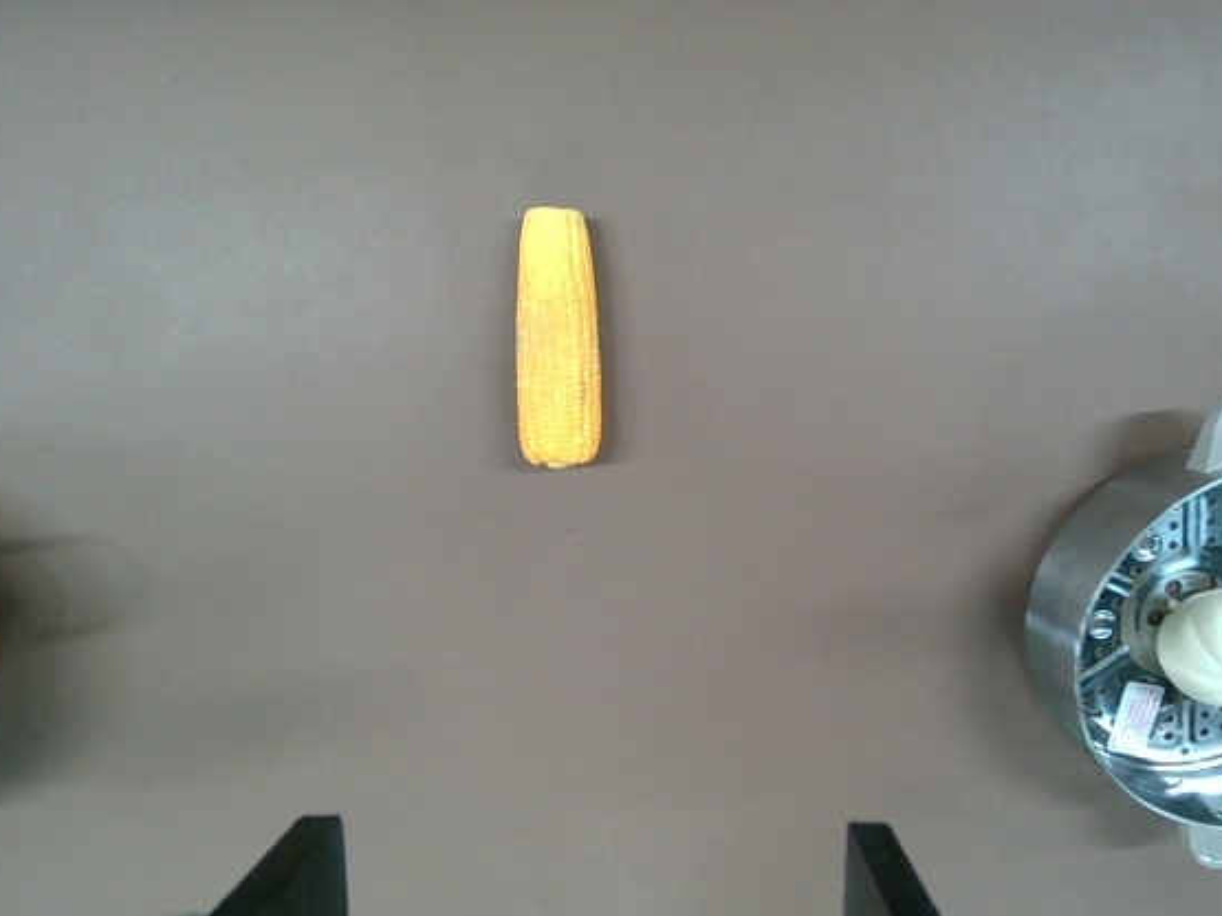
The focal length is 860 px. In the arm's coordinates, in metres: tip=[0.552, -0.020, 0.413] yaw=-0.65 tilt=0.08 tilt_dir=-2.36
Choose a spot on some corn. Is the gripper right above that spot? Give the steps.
Corn: at (558, 331)
Spot straight below the gripper: (644, 496)
Offset right in the image ≈ -0.049 m
Offset up in the image ≈ 0.109 m
Image right, in the arm's axes = (cos(yaw), sin(yaw)) = (cos(-0.65), sin(-0.65)) = (0.796, -0.605)
Image up, in the arm's axes = (-sin(yaw), cos(yaw)) = (0.605, 0.796)
Move = offset right × image right + offset up × image up = -0.049 × (0.796, -0.605) + 0.109 × (0.605, 0.796) = (0.027, 0.116) m
Target = tip + move = (0.552, -0.020) + (0.027, 0.116) = (0.579, 0.096) m
Length of the move = √(0.027² + 0.116²) = 0.119 m
Lined up (within 0.02 m)? 0.119 ≥ 0.02, so no
